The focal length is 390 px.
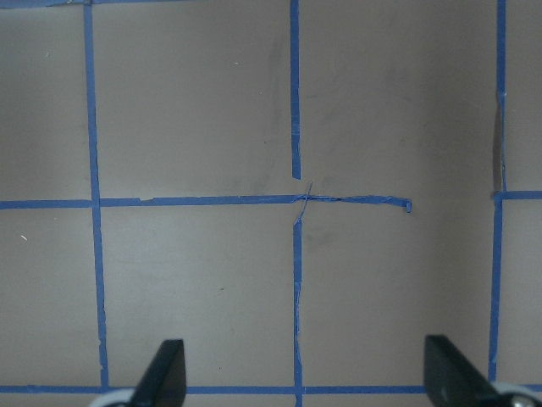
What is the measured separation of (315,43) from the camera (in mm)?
456

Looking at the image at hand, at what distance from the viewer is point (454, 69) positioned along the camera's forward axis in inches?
17.82

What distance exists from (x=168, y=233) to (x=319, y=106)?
23.7cm

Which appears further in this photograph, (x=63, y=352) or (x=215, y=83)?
(x=63, y=352)

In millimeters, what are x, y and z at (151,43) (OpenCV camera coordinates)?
(-142, -189, 461)

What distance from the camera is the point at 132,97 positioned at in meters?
0.467

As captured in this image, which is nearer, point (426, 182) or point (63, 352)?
point (426, 182)

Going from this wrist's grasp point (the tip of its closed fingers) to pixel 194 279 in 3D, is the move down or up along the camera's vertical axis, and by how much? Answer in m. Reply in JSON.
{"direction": "down", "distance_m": 0.033}

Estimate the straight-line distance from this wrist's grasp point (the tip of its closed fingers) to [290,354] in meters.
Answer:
0.348

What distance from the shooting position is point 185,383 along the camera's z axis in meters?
0.147

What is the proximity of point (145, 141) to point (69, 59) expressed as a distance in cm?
13.1

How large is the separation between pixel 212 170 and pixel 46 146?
0.669 feet

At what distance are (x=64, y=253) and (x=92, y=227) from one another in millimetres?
48

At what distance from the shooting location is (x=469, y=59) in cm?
45.1

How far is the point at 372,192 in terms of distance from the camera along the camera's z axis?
46.7 centimetres

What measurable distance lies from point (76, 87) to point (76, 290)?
0.809 feet

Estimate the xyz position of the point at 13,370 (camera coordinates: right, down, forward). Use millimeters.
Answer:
(-329, 212, 498)

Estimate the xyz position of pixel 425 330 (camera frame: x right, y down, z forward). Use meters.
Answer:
(0.186, 0.152, 0.477)

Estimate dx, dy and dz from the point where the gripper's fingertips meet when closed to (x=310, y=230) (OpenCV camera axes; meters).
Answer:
(0.034, -0.028, 0.312)

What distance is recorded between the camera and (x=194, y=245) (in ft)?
1.570

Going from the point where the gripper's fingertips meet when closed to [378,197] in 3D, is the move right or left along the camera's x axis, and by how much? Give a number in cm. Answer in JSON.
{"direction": "right", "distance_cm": 11.4}

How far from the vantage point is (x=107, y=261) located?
1.586 ft

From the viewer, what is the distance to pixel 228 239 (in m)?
0.477

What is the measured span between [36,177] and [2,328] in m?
0.198
